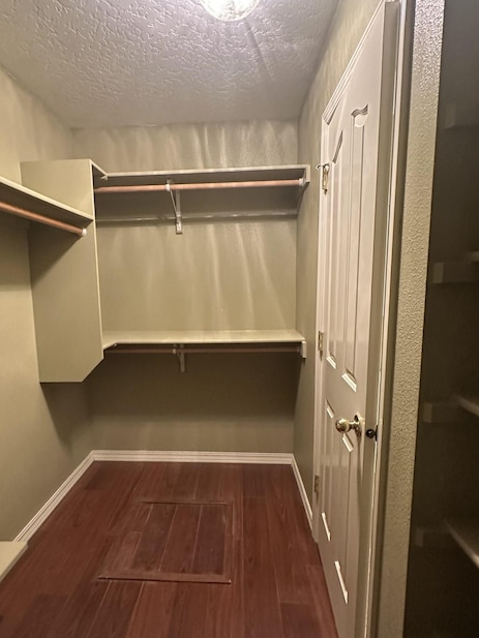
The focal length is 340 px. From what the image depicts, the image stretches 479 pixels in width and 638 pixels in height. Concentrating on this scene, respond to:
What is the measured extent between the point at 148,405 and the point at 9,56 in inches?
91.6

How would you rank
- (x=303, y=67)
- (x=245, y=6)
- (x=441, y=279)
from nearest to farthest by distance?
(x=441, y=279), (x=245, y=6), (x=303, y=67)

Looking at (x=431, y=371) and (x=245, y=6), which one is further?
(x=245, y=6)

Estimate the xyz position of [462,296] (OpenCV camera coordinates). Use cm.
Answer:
(50, -5, 81)

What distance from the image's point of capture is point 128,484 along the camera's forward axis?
242 cm

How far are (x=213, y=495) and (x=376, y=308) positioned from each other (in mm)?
1876

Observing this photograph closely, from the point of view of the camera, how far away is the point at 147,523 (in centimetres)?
201

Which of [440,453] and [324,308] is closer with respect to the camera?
[440,453]

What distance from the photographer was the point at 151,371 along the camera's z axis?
8.87 feet

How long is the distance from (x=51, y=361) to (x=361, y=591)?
76.3 inches

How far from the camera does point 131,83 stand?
205 centimetres

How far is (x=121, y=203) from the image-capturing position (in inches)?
101

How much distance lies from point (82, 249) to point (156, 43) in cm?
112

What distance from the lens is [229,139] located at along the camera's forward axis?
256 cm

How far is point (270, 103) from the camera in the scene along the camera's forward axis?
2.34 meters

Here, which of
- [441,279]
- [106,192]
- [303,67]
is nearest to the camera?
[441,279]

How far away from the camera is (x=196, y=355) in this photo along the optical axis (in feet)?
8.85

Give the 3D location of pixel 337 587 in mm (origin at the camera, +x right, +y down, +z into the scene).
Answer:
(393, 1097, 1370)

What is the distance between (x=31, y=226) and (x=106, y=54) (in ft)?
3.27

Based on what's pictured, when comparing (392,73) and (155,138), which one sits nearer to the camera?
(392,73)

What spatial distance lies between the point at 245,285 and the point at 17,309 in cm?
153

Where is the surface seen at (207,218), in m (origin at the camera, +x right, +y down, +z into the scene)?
(-0.25, -0.74, 2.59)

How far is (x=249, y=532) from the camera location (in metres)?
1.97
